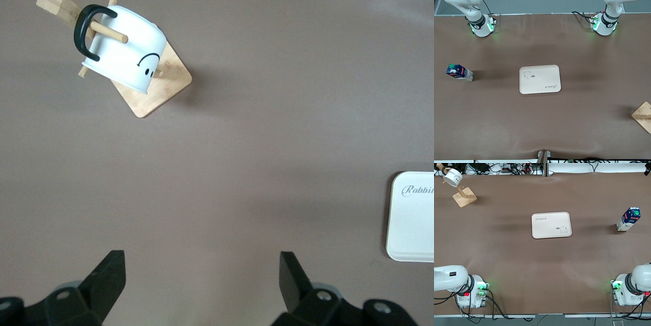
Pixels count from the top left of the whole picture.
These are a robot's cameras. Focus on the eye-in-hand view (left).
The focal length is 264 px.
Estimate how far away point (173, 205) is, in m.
0.65
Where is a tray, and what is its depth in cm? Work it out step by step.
Position in the image: (413, 217)
Opposite edges: (409, 171), (409, 261)
Size in pixels = 261 − 171 = 90 px
True size ≈ 22.1 cm
Depth = focal length × true size / size in pixels = 264 × 22.1 / 90 = 64.8 cm
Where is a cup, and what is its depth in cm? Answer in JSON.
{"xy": [129, 58], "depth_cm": 33.7}
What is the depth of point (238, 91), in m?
0.61
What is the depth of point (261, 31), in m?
0.59
